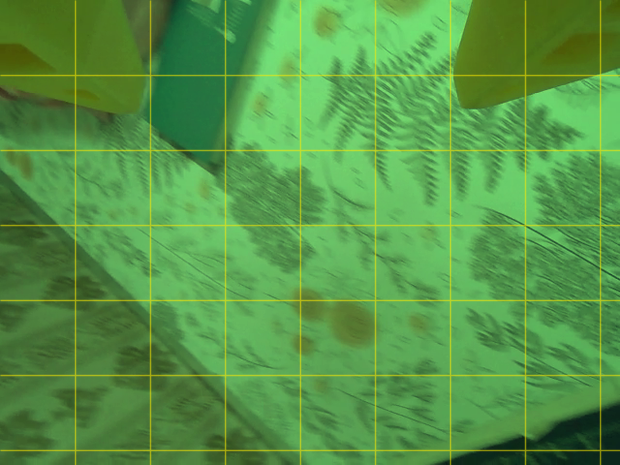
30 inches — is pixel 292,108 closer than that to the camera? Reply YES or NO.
YES
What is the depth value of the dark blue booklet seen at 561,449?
approximately 8.7 inches
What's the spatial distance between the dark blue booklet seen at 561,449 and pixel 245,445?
approximately 11.1 inches
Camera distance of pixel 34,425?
approximately 12.9 inches
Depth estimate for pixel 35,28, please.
approximately 2.3 inches
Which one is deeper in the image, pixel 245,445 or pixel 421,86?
pixel 245,445
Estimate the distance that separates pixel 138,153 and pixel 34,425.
approximately 10.5 inches
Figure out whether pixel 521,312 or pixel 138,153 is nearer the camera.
pixel 521,312
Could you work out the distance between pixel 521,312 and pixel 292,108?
approximately 8.3 inches
